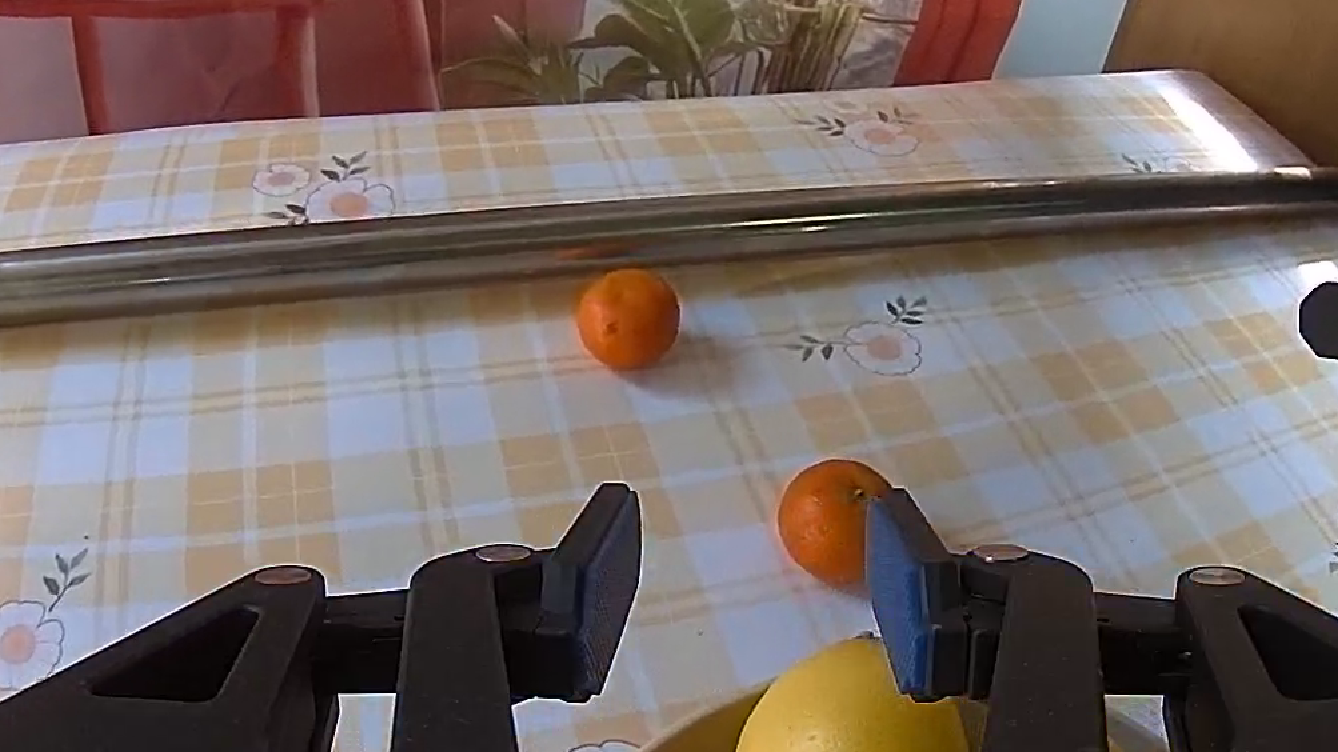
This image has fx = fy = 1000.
**What's the z-distance of the long metal pole from the camera? Report lengths in millimetres. A rough figure will do.**
334 mm

**the tangerine @ (628, 318), width
Report lengths in millimetres. A rough figure will do.**
36 mm

**How far are the tangerine @ (628, 318) and the long metal pole @ (266, 264) from each other? Report lengths in millimetres. A rough figure will do.**
136 mm

**Camera-to-tangerine @ (628, 318) range? Report lengths in millimetres. A rough figure will do.**
339 mm

